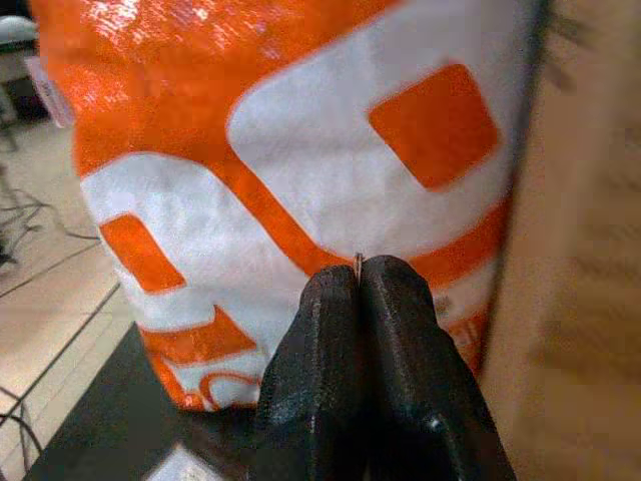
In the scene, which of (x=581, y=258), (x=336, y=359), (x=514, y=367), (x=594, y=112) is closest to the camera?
(x=336, y=359)

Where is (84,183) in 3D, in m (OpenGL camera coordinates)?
(-0.159, 0.036, -0.274)

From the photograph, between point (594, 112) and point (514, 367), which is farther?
point (514, 367)

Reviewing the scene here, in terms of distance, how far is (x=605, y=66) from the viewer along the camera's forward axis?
106mm

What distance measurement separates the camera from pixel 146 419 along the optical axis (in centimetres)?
34.7

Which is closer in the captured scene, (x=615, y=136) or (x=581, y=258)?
(x=615, y=136)

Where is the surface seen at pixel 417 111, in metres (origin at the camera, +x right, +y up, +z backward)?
(0.048, 0.062, -0.200)

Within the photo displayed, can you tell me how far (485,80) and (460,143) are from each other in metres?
0.033

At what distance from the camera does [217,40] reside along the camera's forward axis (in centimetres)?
19.4

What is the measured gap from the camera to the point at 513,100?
21.4cm

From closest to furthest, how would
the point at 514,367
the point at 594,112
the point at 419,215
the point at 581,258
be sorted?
the point at 594,112, the point at 581,258, the point at 514,367, the point at 419,215

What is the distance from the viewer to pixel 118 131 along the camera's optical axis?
0.238 metres

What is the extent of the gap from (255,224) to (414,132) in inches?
4.06

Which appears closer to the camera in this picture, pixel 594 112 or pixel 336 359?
pixel 336 359

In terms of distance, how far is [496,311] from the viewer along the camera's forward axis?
0.827ft

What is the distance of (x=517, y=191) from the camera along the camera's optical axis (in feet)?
0.706

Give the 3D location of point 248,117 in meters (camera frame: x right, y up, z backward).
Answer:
(-0.036, 0.061, -0.209)

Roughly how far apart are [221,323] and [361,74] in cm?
18.7

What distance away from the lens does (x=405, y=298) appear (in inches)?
2.99

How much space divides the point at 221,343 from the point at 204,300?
0.128 ft

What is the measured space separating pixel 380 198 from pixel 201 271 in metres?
0.125

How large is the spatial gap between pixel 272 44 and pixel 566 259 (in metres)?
0.153

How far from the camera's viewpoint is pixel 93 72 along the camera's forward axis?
0.750 ft
